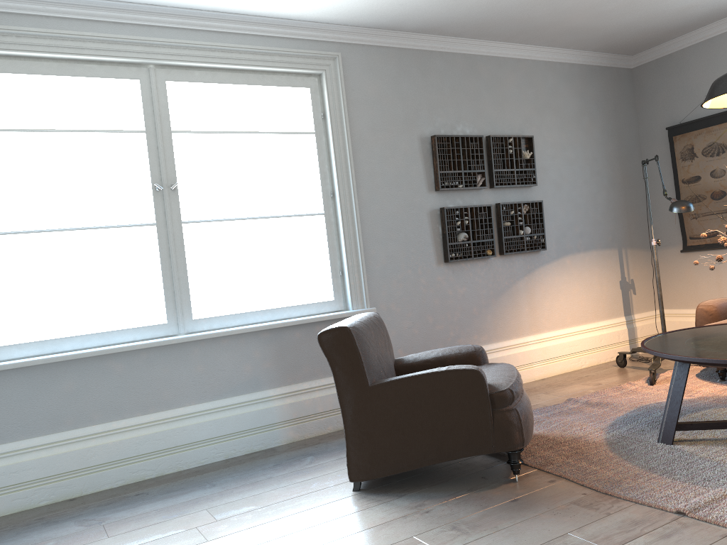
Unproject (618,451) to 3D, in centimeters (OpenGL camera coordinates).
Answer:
(125, -90, -309)

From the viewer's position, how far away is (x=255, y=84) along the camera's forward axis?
4133mm

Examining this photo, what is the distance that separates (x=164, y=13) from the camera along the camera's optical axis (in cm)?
378

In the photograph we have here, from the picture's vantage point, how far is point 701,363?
2.77 meters

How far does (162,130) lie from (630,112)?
433 cm

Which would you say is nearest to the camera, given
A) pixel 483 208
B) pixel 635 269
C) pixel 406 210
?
pixel 406 210

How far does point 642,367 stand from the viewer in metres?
5.11

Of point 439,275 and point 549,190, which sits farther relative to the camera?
point 549,190

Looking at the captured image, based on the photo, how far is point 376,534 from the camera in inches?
97.7

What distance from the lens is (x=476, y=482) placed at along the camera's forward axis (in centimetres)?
293

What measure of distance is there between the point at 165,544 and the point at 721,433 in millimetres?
2722

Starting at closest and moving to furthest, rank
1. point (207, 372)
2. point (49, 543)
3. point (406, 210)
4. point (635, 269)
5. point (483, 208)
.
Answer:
point (49, 543) → point (207, 372) → point (406, 210) → point (483, 208) → point (635, 269)

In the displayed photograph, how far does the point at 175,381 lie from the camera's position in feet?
12.2

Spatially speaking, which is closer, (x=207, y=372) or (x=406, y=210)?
(x=207, y=372)

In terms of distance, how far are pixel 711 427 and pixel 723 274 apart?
2.78 metres

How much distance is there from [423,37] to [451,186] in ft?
3.72

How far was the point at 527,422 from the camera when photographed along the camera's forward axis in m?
2.92

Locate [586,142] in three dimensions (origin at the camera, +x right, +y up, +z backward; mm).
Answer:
(1985, 1116, -5598)

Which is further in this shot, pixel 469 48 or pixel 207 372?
pixel 469 48

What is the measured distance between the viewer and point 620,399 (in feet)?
13.1

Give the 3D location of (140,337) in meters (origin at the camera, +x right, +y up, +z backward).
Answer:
(-1.31, -0.40, -3.68)

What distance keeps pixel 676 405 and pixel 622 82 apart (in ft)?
12.5

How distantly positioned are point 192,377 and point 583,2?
12.0 ft
